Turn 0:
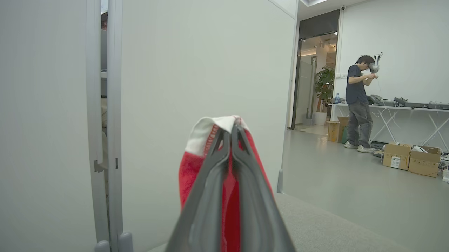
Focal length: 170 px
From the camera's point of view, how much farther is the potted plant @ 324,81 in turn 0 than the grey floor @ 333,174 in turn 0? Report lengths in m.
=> about 2.29 meters
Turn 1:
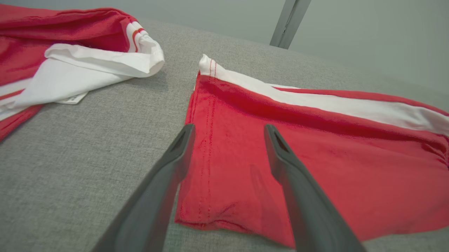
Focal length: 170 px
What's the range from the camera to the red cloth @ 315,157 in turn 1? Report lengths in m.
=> about 0.16 meters
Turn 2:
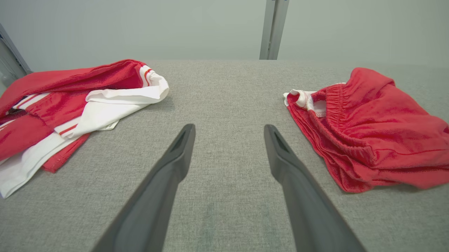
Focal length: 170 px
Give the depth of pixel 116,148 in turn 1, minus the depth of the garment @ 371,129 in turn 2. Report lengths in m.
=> -0.04 meters
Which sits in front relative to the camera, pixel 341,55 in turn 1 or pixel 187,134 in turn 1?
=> pixel 187,134 in turn 1
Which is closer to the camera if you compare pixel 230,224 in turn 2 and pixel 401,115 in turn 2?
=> pixel 230,224 in turn 2
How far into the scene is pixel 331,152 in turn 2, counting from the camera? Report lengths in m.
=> about 0.18 meters
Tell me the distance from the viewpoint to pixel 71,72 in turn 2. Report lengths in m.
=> about 0.23 meters
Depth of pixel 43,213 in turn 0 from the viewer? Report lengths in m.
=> about 0.42 meters
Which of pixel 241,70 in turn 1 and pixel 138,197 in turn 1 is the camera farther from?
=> pixel 241,70 in turn 1
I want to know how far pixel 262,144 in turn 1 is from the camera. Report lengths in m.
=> about 0.16 meters
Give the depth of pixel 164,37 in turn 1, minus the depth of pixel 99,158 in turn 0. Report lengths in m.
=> -0.23 meters
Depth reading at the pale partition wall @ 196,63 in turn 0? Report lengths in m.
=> about 0.65 meters
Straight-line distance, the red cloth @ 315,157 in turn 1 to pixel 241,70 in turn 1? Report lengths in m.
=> about 0.14 meters
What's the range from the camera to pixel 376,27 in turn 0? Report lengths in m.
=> about 2.82 meters
